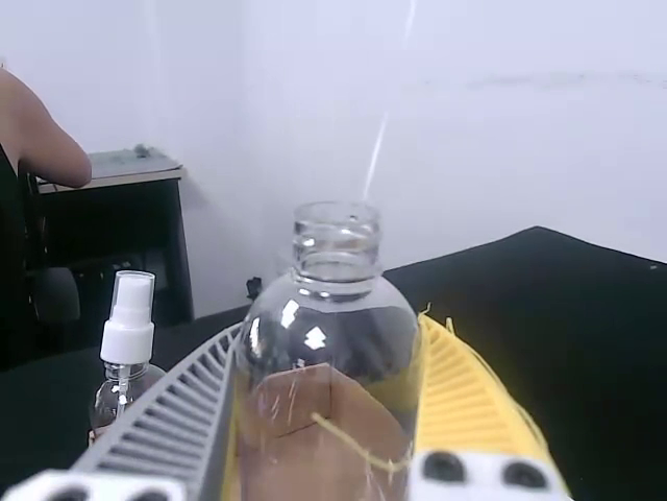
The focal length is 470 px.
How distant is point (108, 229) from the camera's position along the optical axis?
1689 mm

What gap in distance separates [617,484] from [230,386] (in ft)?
1.002

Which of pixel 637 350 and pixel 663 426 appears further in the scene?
pixel 637 350

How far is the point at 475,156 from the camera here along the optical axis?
0.853 meters

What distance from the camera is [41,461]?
0.327 m

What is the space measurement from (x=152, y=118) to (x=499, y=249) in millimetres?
1591

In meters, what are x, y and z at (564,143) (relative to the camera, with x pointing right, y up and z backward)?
(0.359, 0.150, -0.705)

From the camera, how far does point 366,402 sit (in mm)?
103

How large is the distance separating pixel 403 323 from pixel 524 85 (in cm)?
75.2

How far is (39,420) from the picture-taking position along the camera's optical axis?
1.210 feet

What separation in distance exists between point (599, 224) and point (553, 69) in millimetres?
237

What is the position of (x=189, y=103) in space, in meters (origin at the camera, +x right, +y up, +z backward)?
(-0.499, 0.531, -1.792)

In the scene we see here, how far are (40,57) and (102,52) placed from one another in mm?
213

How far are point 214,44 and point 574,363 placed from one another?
61.56 inches

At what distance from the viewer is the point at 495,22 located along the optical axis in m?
0.772

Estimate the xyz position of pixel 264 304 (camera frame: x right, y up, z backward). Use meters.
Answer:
(-0.014, -0.014, -0.115)

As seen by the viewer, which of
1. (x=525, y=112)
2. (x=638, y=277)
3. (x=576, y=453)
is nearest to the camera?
(x=576, y=453)

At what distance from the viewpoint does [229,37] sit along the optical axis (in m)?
1.593

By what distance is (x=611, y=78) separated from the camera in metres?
0.633

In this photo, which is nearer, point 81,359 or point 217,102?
point 81,359

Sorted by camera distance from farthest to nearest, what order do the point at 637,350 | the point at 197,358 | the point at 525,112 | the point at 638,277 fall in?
the point at 525,112 → the point at 638,277 → the point at 637,350 → the point at 197,358

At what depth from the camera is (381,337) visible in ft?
0.346

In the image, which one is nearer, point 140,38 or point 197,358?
point 197,358
